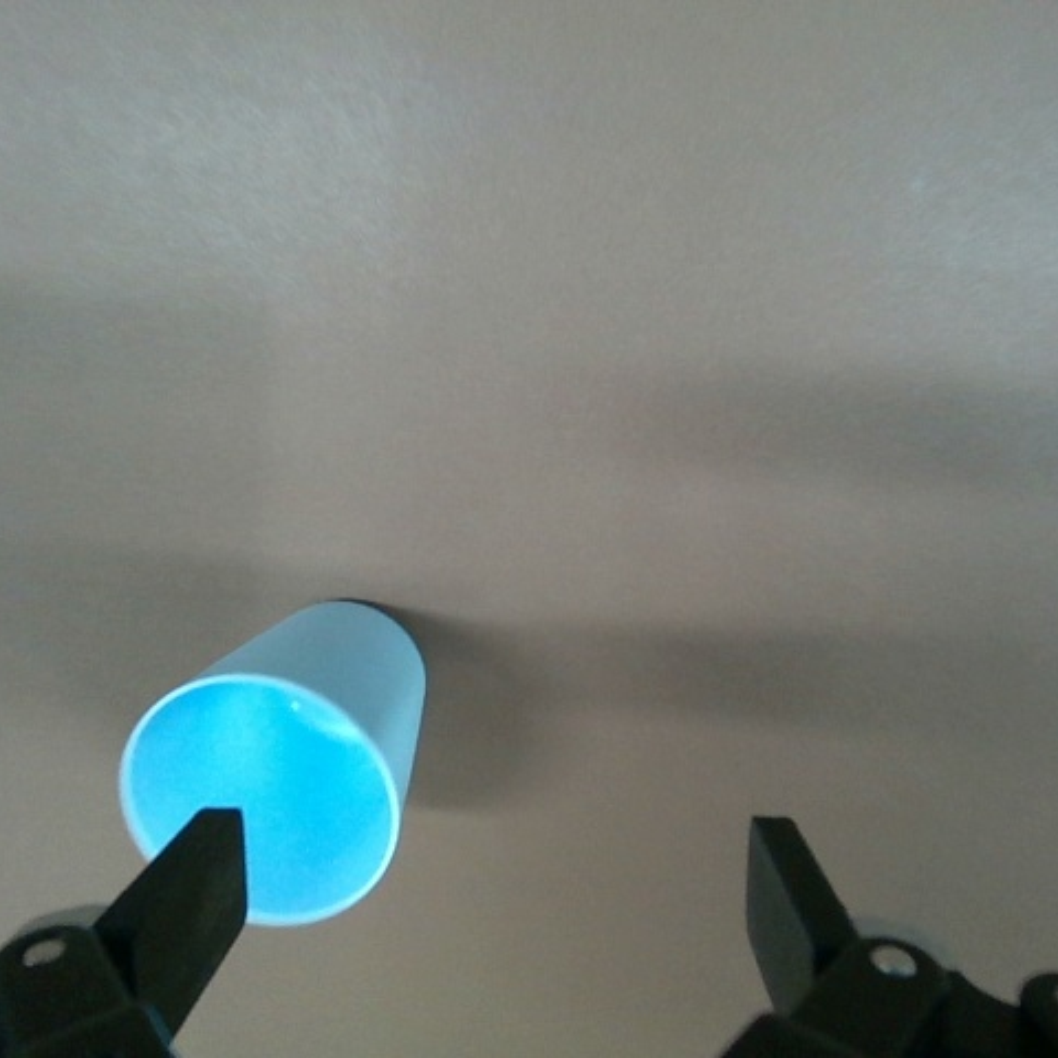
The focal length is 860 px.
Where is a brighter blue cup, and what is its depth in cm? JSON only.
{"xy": [296, 728], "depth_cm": 30.0}
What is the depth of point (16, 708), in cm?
31.2
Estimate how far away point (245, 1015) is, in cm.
35.1
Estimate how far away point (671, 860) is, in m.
0.323
